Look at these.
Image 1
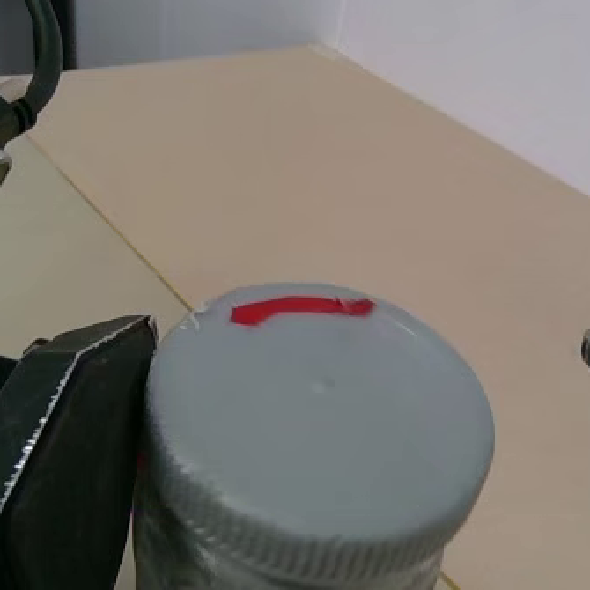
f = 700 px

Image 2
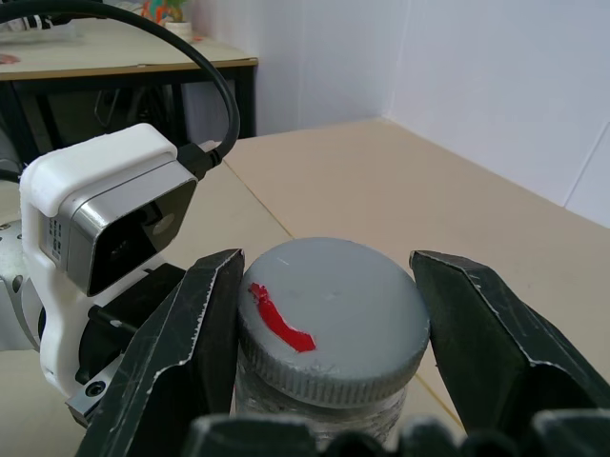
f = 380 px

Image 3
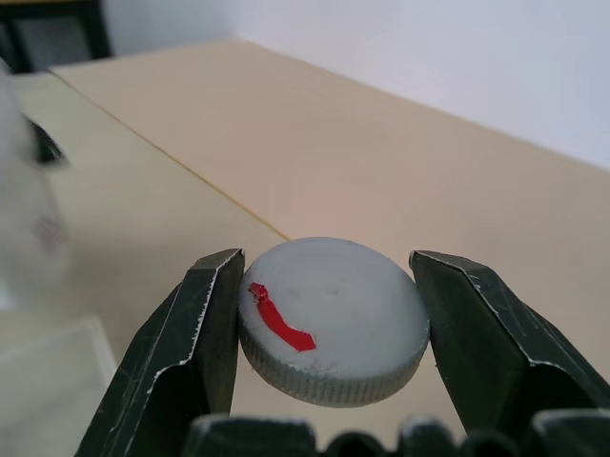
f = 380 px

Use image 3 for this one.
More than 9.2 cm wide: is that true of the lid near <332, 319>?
No.
